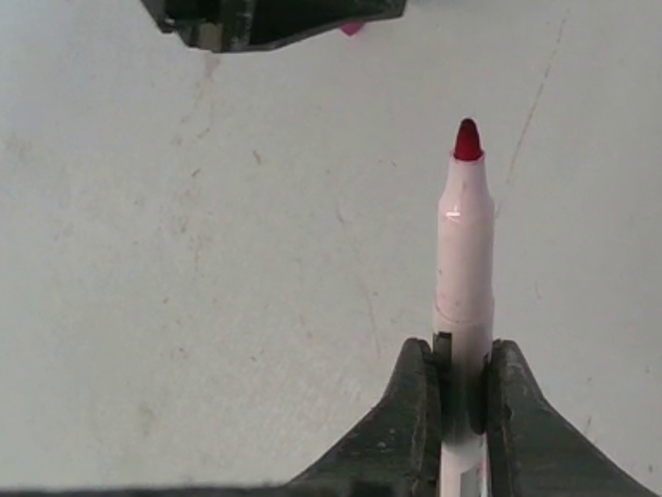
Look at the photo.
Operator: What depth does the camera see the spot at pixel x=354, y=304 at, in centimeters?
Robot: 31.0 centimeters
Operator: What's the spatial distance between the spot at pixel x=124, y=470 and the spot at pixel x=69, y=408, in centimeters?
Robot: 5.0 centimeters
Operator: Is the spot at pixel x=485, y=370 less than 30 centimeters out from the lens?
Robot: yes
